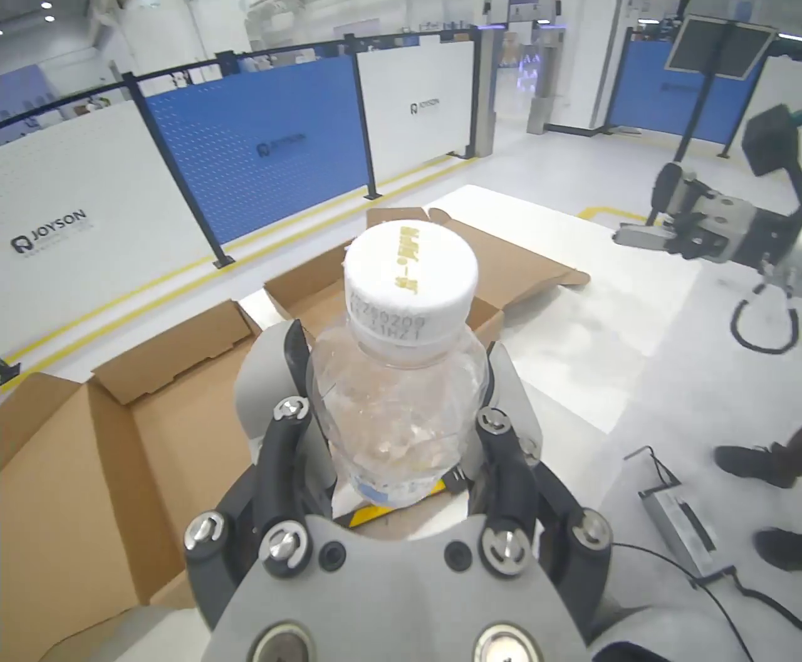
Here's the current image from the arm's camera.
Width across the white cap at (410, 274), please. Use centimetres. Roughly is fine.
about 3 centimetres
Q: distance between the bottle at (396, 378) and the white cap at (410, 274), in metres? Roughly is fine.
about 0.03 metres
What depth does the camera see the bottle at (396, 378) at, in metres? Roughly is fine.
about 0.09 metres
